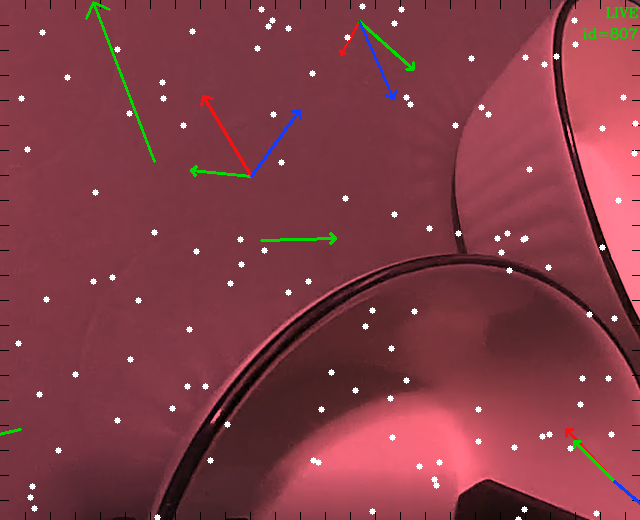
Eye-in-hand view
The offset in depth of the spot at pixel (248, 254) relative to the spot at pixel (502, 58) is -5.5cm.
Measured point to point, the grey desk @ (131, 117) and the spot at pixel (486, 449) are 11.6cm apart.
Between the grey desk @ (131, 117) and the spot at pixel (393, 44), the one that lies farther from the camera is the spot at pixel (393, 44).
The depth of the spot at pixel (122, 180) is 11.9cm.
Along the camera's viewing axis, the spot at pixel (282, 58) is 14.4cm out.
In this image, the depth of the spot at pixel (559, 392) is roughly 13.0cm.
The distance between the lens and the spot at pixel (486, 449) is 14.2cm.
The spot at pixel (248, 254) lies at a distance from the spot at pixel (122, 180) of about 3.1cm.
